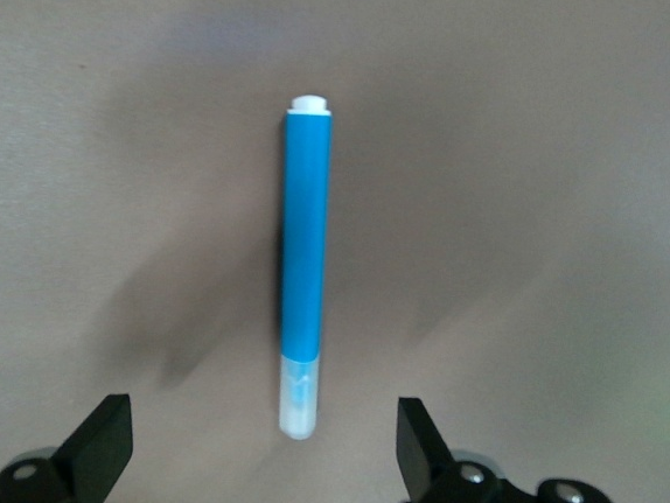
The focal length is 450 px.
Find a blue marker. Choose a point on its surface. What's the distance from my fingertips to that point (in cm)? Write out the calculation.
Where the fingertips would meet: pixel (269, 407), depth: about 16.4 cm
Blue marker: pixel (306, 276), depth: about 16.8 cm
Forward = object depth - fingertip depth = 16.8 - 16.4 = 0.4 cm
Right of the fingertips: about 1.3 cm
Down from the fingertips: about -4.8 cm
Total distance = sqrt(forward^2 + right^2 + down^2) = sqrt(0.4^2 + 1.3^2 + (-4.8)^2) = 5.0 cm
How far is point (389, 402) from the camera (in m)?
0.203
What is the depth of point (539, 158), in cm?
19.1
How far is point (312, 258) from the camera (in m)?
0.167
